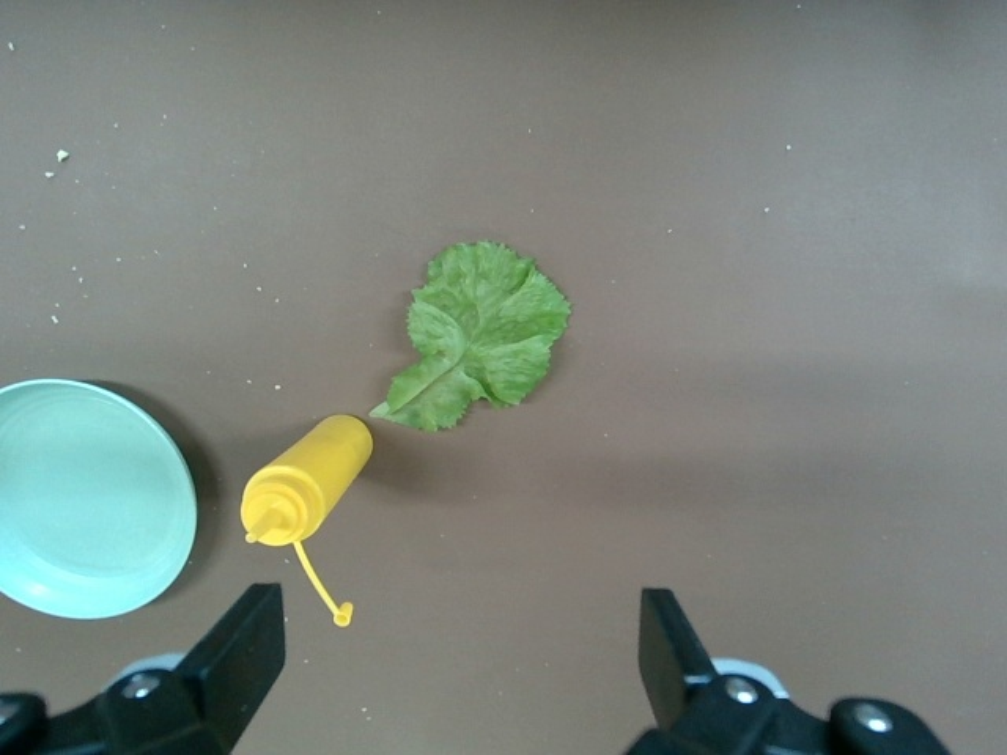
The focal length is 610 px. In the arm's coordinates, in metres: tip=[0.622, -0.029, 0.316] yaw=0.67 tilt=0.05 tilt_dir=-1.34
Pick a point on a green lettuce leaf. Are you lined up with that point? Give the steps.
Green lettuce leaf: at (488, 318)
Where the gripper would land: (497, 395)
Offset right in the picture: about -0.005 m
Offset up in the picture: about 0.058 m
Picture right, in the arm's axes = (cos(yaw), sin(yaw)) = (cos(0.67), sin(0.67)) = (0.784, 0.621)
Picture up, in the arm's axes = (-sin(yaw), cos(yaw)) = (-0.621, 0.784)
Move = offset right * picture right + offset up * picture up = -0.005 * (0.784, 0.621) + 0.058 * (-0.621, 0.784) = (-0.040, 0.042) m
Goal = tip + move = (0.622, -0.029) + (-0.040, 0.042) = (0.582, 0.013) m
Length of the move = sqrt((-0.040)^2 + 0.042^2) = 0.058 m
Lined up (within 0.02 m)? 0.058 >= 0.02, so no
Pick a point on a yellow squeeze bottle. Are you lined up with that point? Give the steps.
Yellow squeeze bottle: at (295, 491)
Where the gripper would land: (497, 395)
Offset right in the picture: about -0.109 m
Offset up in the picture: about -0.028 m
Picture right, in the arm's axes = (cos(yaw), sin(yaw)) = (cos(0.67), sin(0.67)) = (0.784, 0.621)
Picture up, in the arm's axes = (-sin(yaw), cos(yaw)) = (-0.621, 0.784)
Move = offset right * picture right + offset up * picture up = -0.109 * (0.784, 0.621) + (-0.028) * (-0.621, 0.784) = (-0.068, -0.090) m
Goal = tip + move = (0.622, -0.029) + (-0.068, -0.090) = (0.554, -0.119) m
Length of the move = sqrt((-0.068)^2 + (-0.090)^2) = 0.113 m
Lined up (within 0.02 m)? 0.113 >= 0.02, so no
